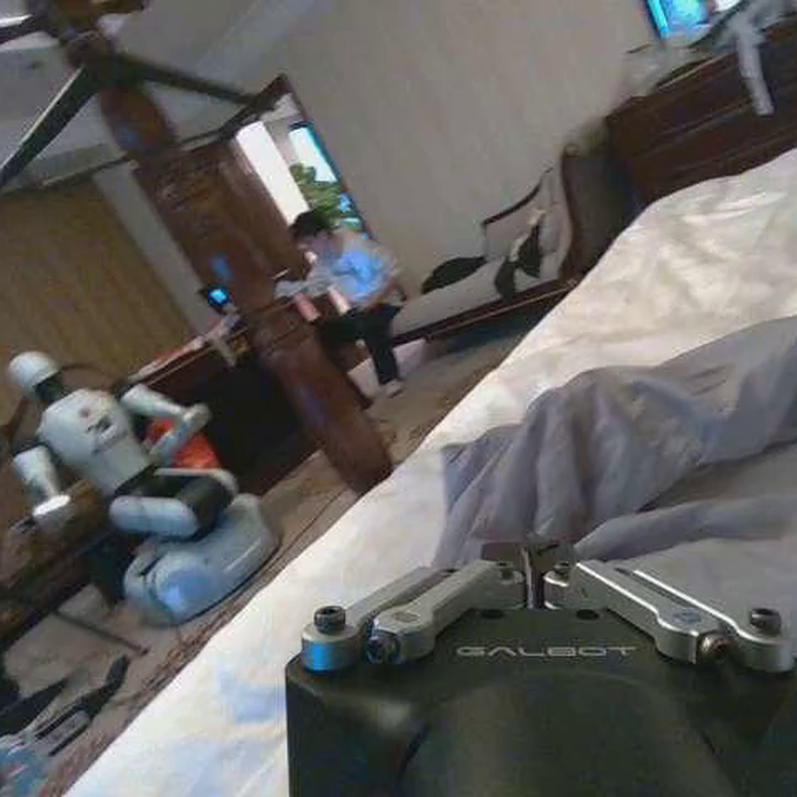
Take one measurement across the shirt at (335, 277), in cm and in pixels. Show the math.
Actual span ≈ 39.2 cm
Opposite edges: (317, 256), (361, 306)
Span in the image = √((361 - 317)² + (306 - 256)²) = 67 px
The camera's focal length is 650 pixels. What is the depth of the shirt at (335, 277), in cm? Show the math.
Depth = focal length × actual span / span in the image = 650 × 39.2 / 67 = 380.3 cm
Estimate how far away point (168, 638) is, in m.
2.327
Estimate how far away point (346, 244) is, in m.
3.950
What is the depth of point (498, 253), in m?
4.201
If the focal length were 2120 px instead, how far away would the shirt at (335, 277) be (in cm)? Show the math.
Depth = focal length × actual span / span in the image = 2120 × 39.2 / 67 = 1240.4 cm
